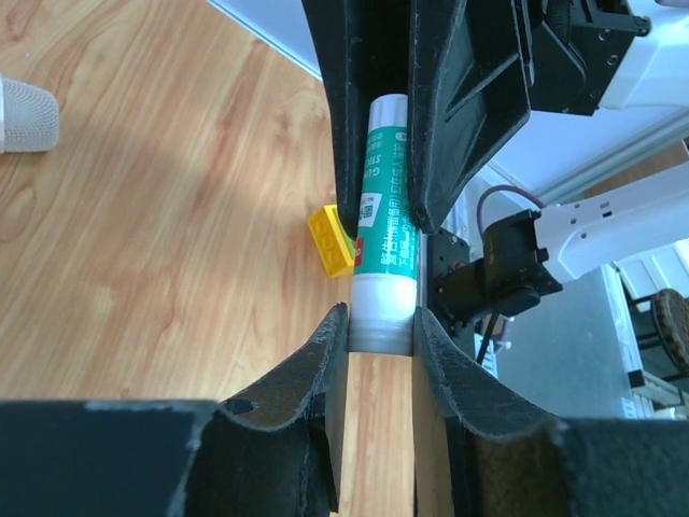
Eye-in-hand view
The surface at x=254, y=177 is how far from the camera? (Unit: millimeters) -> Approximately 455mm.
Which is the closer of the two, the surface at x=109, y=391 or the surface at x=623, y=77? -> The surface at x=623, y=77.
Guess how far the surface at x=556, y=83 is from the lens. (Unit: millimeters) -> Approximately 248mm.
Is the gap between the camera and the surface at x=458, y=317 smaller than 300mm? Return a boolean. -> False
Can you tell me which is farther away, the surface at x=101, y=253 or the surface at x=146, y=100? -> The surface at x=146, y=100.
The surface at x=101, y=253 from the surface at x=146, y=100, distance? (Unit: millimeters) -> Approximately 152mm.
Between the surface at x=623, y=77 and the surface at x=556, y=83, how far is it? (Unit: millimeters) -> Approximately 44mm.
